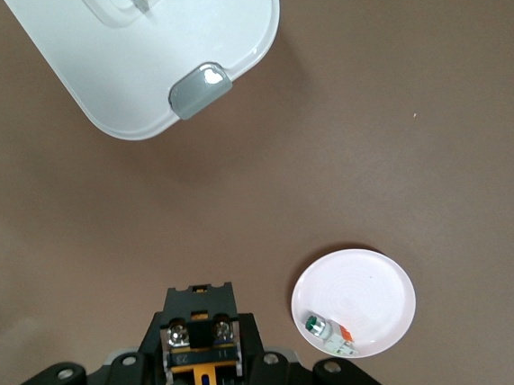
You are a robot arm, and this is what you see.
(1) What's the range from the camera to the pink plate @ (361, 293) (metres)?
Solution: 0.541 m
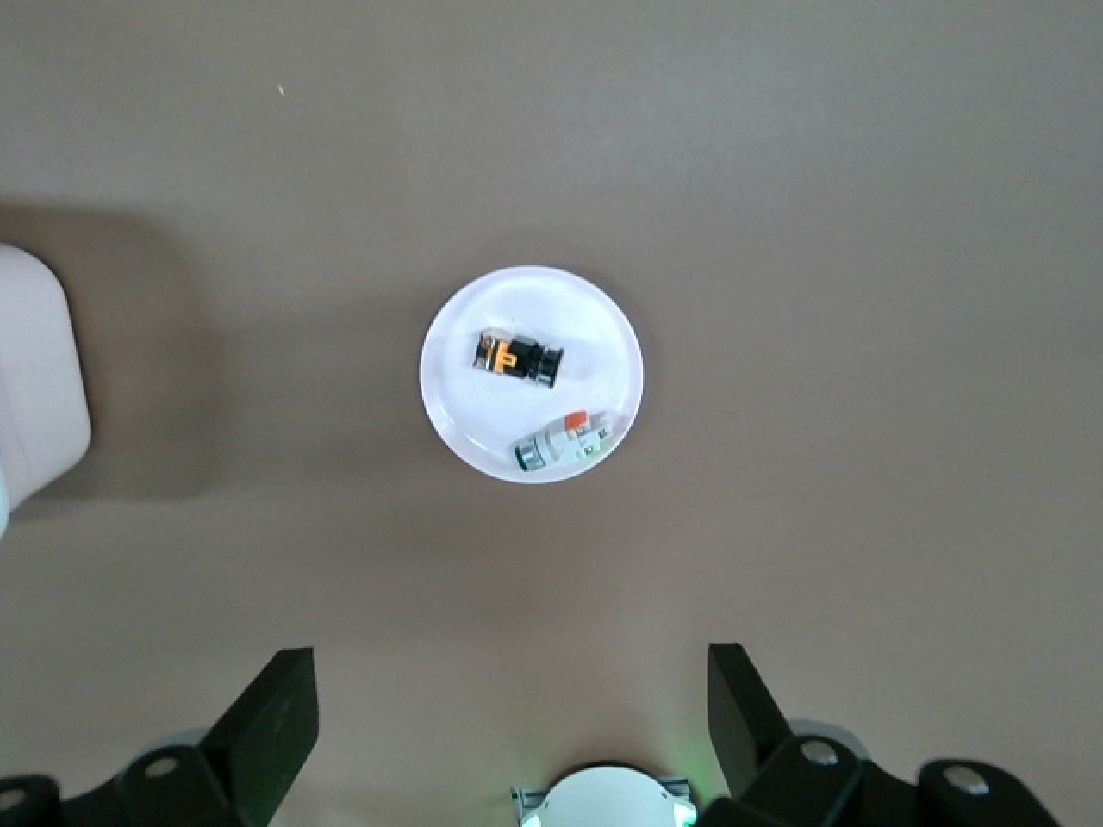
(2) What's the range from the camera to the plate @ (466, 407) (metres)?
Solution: 0.572 m
